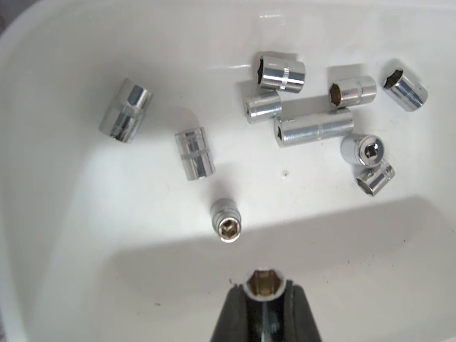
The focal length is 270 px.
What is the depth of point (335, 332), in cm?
15.3
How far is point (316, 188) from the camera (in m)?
0.180
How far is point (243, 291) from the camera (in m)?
0.090
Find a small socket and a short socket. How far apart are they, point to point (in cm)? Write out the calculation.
Small socket: at (350, 91), depth ≈ 16.7 cm
Short socket: at (280, 72), depth ≈ 15.2 cm
Difference in the image plane ≈ 4.4 cm
Depth difference = 16.7 − 15.2 = 1.5 cm
Straight-line distance = √(difference in the image plane² + depth difference²) = √(4.4² + 1.5²) = 4.6 cm
